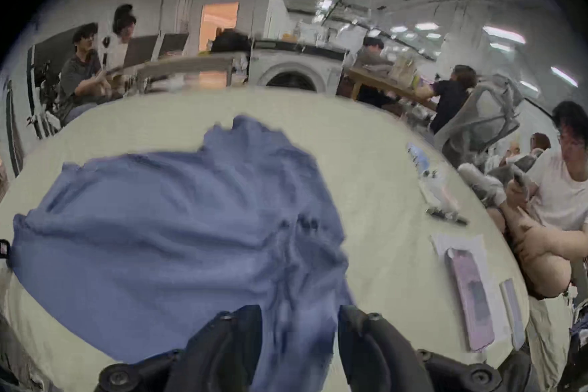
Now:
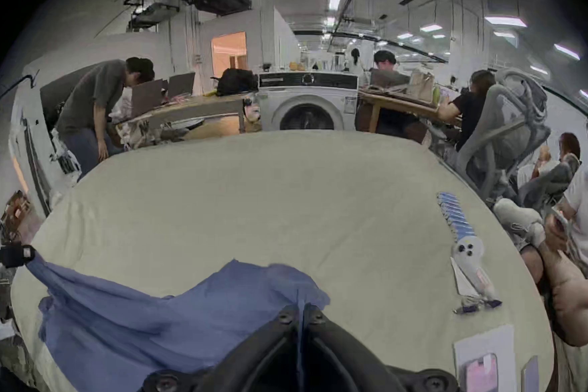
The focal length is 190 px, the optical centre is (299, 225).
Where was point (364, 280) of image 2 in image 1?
[347, 181]
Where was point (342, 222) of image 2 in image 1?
[326, 146]
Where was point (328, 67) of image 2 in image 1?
[319, 41]
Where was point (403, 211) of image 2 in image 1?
[377, 150]
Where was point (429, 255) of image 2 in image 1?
[400, 179]
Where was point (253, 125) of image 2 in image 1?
[239, 84]
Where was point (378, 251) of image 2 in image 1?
[357, 167]
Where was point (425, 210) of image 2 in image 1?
[395, 154]
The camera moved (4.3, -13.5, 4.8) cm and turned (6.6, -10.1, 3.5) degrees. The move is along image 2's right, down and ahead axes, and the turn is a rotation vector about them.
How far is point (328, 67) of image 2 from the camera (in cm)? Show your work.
Same point in image 1: (319, 41)
Lens distortion: too large to triangulate
Depth ~ 99.5 cm
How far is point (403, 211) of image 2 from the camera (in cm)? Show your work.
Same point in image 1: (377, 150)
Lens distortion: too large to triangulate
Depth ~ 39.8 cm
